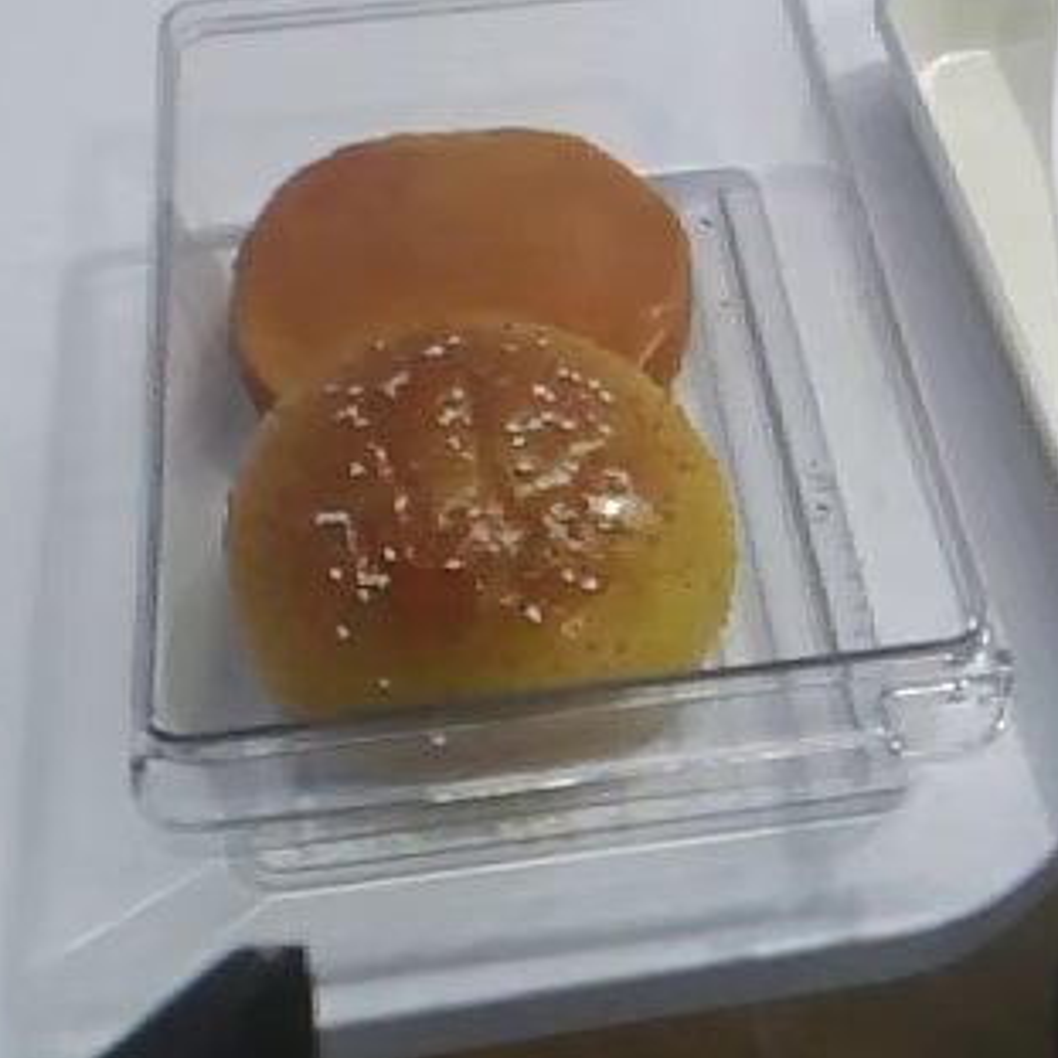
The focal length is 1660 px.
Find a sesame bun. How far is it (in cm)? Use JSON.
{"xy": [474, 511], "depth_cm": 27.3}
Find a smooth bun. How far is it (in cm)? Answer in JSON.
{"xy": [460, 253], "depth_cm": 34.6}
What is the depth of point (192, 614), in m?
0.33
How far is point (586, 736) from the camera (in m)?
0.26
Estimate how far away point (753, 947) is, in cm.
28.9
